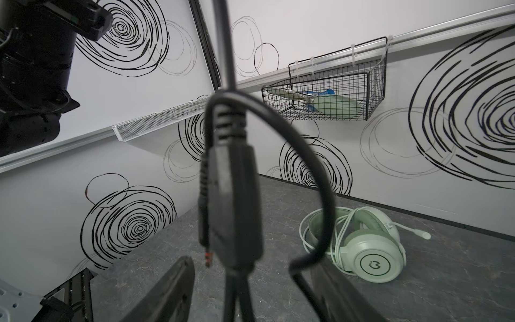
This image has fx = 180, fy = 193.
1. Operator check: the mint-green headphones left or right of TCP? Answer in a sentence.
That's right.
2. With 120 millimeters more along my pointing direction, would I still be short of the mint-green headphones? Write 1 for yes and 0 for no.
1
